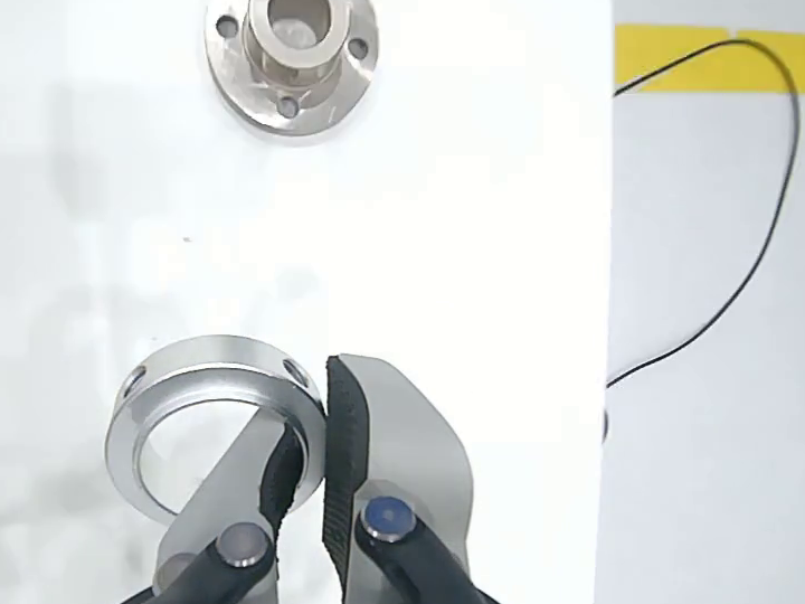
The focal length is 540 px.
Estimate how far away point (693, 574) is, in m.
0.91
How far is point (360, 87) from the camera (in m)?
0.19
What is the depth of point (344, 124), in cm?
19.3
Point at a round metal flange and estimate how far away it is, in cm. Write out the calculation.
Pixel: (289, 31)
Opposite edges: (205, 38), (377, 38)
Size in pixels = 377 − 205 = 172 px
Real size ≈ 5.9 cm
Distance from the camera = focal length × real size ÷ size in pixels = 540 × 5.9 ÷ 172 = 18.5 cm
